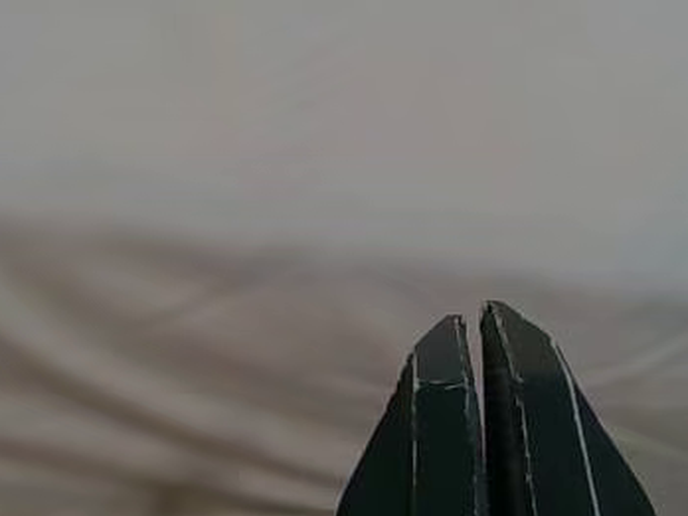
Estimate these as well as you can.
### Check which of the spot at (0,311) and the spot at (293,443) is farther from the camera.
the spot at (293,443)

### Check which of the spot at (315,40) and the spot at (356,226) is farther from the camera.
the spot at (315,40)

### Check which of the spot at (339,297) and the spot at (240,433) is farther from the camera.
the spot at (240,433)

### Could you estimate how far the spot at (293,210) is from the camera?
224 mm

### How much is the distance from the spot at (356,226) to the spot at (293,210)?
18 mm

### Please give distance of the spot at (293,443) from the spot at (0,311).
102 mm

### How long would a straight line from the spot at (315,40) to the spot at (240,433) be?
131 mm

